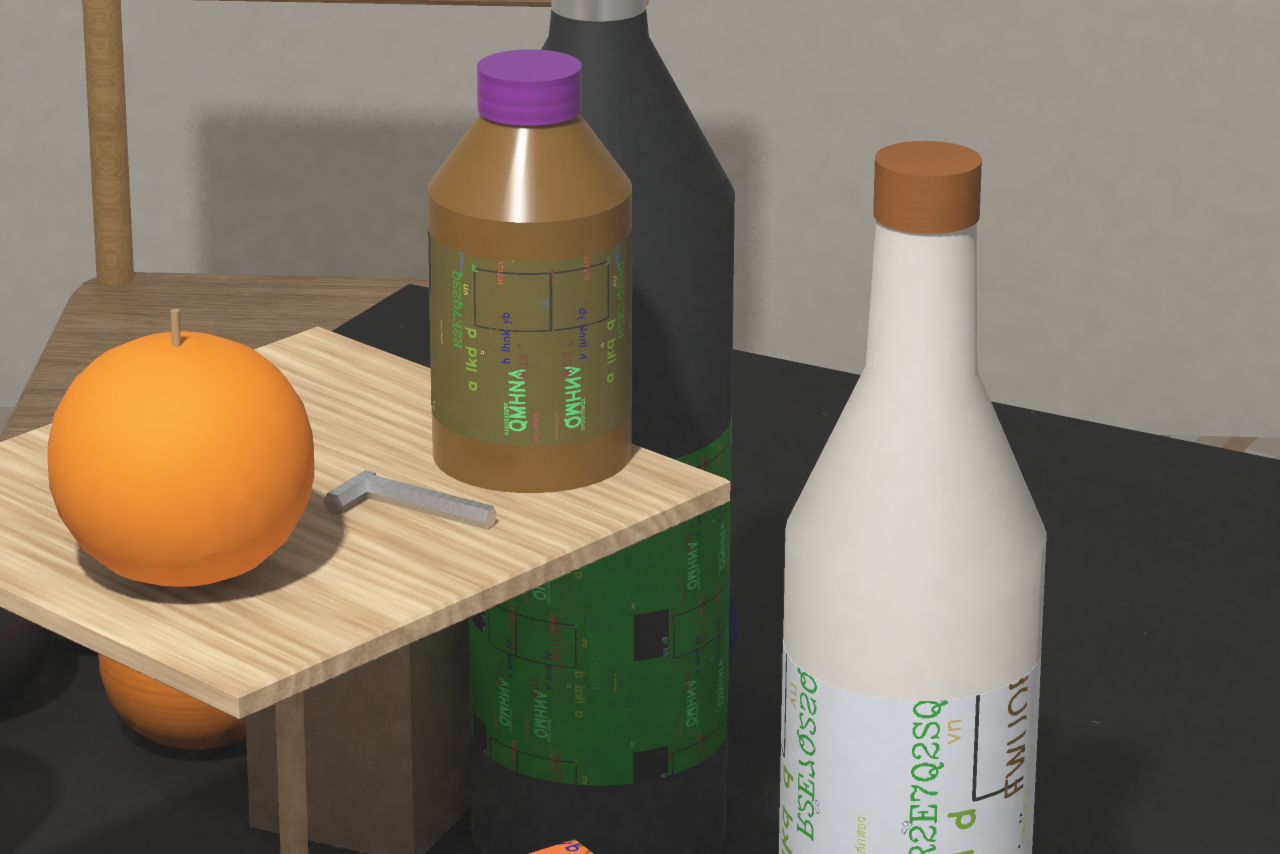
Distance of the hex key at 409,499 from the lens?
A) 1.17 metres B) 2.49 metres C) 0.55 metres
A) 1.17 metres
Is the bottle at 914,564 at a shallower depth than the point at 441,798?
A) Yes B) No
A) Yes
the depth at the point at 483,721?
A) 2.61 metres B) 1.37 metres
B) 1.37 metres
